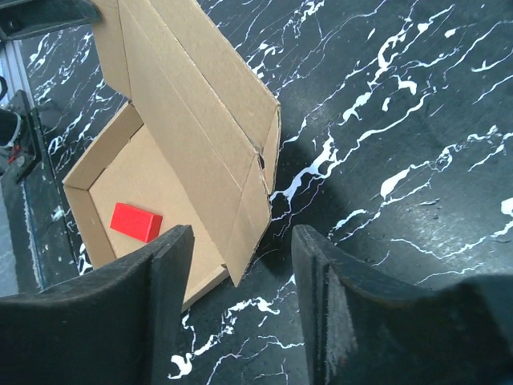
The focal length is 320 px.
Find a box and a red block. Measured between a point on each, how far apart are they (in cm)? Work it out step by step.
Box: pixel (186, 154), depth ~ 23.5 cm
Red block: pixel (138, 224), depth ~ 32.6 cm
Difference in the image plane ~ 9.3 cm
Depth difference = 32.6 - 23.5 = 9.1 cm
Distance = sqrt(difference in the image plane**2 + depth difference**2) = sqrt(9.3**2 + 9.1**2) = 13.0 cm
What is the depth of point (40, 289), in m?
0.42
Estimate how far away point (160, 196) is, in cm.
33.2
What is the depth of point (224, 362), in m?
0.27
